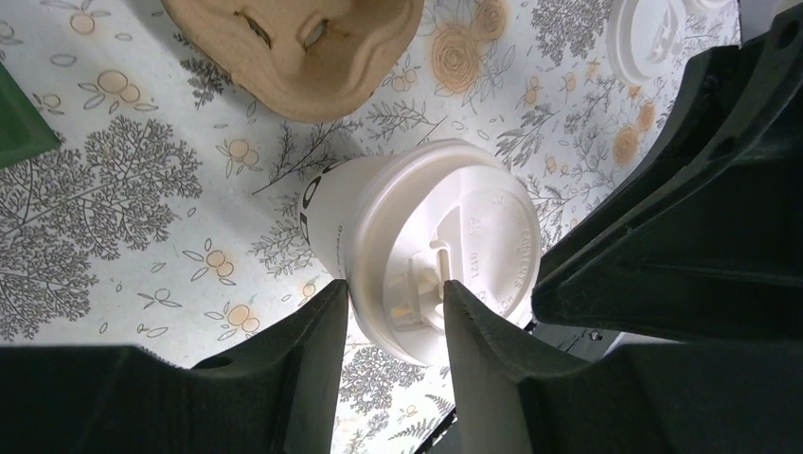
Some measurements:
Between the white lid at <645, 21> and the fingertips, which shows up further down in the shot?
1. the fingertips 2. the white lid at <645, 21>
1.
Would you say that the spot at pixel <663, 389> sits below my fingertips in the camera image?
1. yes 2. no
1.
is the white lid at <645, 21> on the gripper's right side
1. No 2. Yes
2.
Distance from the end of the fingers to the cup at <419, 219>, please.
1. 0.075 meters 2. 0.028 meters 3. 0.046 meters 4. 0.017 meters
2.
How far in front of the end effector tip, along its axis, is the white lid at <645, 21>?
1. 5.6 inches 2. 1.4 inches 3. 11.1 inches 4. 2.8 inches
3.
